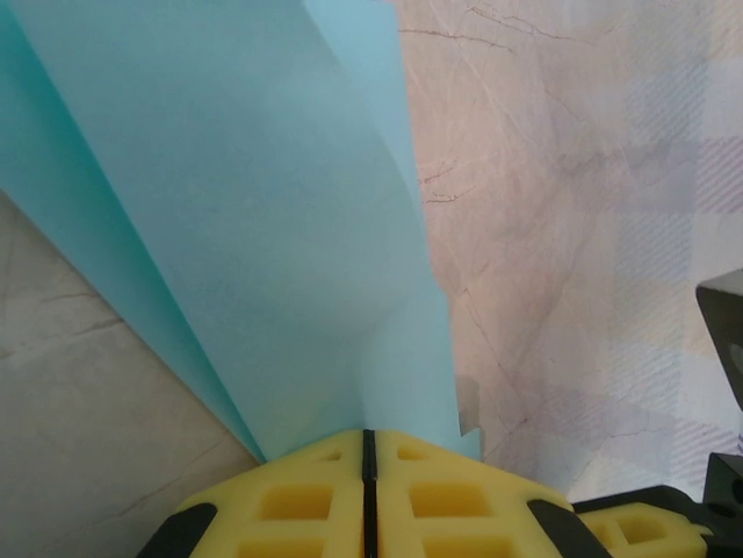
So is the light blue sheet seen at (251, 150) left of the fingers, or right of them?
Left.
How much higher or lower than the tool line is the light blue sheet seen at (251, 150), as seen by the wrist camera (cm)?
Up by 6.0 cm.
distance from camera to the light blue sheet seen at (251, 150) (cm)?
About 7.0 cm.
